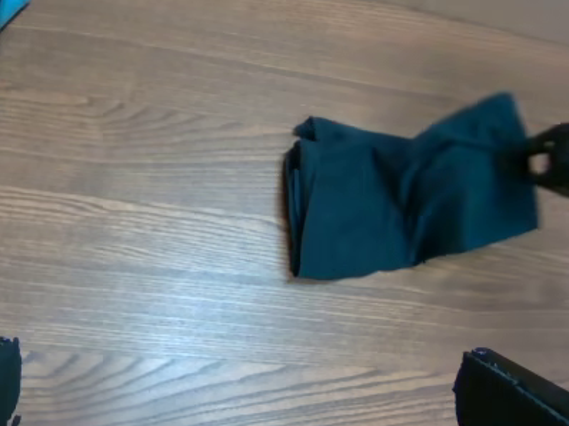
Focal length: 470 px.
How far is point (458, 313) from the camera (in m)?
0.561
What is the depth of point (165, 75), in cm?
57.7
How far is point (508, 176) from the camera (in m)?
0.516
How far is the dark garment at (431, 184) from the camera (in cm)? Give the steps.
Real span ~ 26.8 cm
Endpoints: (287, 203), (528, 172)
Span in pixels = sqrt((528 - 287)**2 + (203 - 172)**2) = 243 px
Distance from the camera = focal length * real span / span in pixels = 470 * 26.8 / 243 = 51.8 cm
